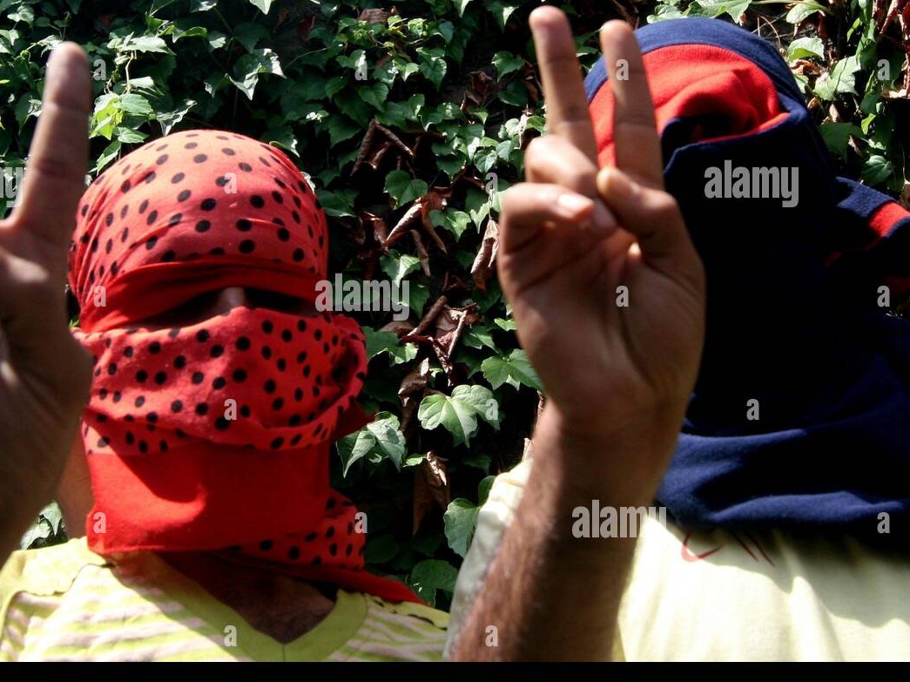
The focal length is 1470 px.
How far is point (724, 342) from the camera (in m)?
1.116
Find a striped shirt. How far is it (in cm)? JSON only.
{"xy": [161, 619], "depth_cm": 110.7}
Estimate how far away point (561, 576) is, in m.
0.919
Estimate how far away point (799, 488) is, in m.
1.078
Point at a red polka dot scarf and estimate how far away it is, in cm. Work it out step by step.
Location: (215, 374)
Edges: (168, 137), (259, 565)
Apparent size = sqrt((259 - 168)^2 + (565 - 137)^2) = 438 px
Physical size ≈ 34.7 cm
Depth = focal length * physical size / apparent size = 1470 * 34.7 / 438 = 116.5 cm
